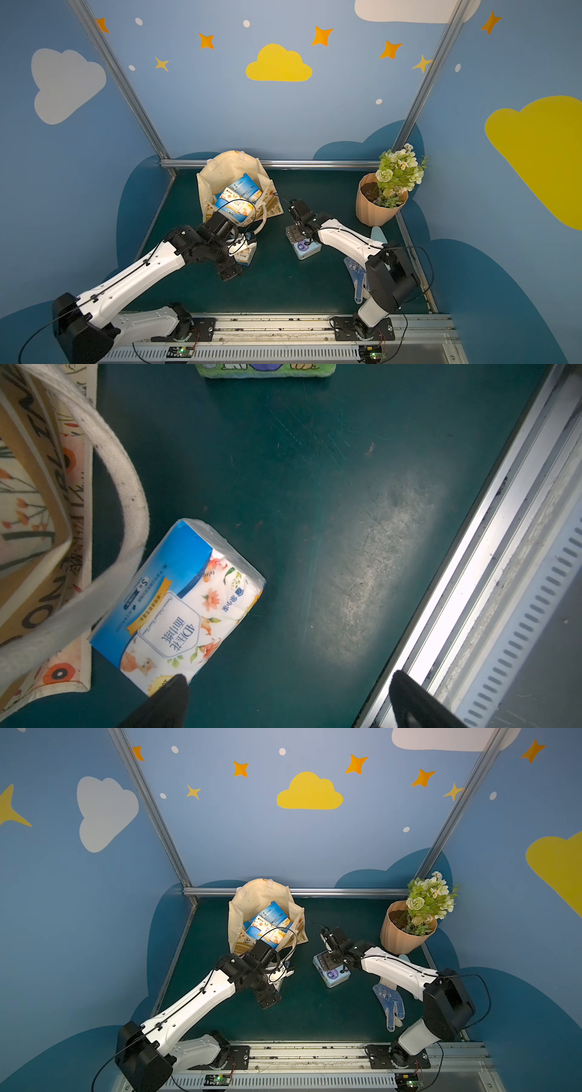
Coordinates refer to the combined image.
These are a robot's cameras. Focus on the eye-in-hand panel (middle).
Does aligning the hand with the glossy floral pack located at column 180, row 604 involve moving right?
no
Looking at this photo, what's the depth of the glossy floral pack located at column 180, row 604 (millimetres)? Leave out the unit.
155
